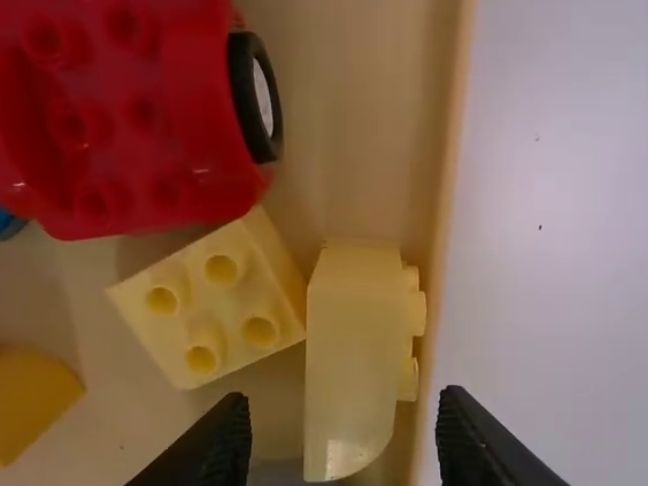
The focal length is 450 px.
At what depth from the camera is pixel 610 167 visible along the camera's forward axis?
10.6 centimetres

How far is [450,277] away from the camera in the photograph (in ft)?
0.39

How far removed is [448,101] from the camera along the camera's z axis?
104mm

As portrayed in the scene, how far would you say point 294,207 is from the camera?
0.381ft

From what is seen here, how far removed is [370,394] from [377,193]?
4.8cm

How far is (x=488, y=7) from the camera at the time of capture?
100 mm

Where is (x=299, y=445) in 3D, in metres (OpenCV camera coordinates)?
(-0.008, 0.063, 0.139)

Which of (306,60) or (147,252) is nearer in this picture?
(306,60)

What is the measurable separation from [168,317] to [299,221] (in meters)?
0.04

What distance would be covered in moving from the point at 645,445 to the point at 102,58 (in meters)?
0.17

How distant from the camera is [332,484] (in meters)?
0.14

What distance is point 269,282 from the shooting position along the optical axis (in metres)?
0.10

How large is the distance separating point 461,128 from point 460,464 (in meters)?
0.07

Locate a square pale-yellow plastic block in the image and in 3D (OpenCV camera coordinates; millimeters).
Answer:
[238,295], at (-20, 12, 104)

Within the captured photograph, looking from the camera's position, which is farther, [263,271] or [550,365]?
[550,365]

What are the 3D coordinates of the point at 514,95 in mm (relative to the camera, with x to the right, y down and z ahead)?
(45, -35, 105)

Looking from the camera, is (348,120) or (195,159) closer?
(195,159)

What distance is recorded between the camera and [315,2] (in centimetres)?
10.1

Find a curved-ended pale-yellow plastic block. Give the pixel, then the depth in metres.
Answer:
(354, 345), 0.092 metres
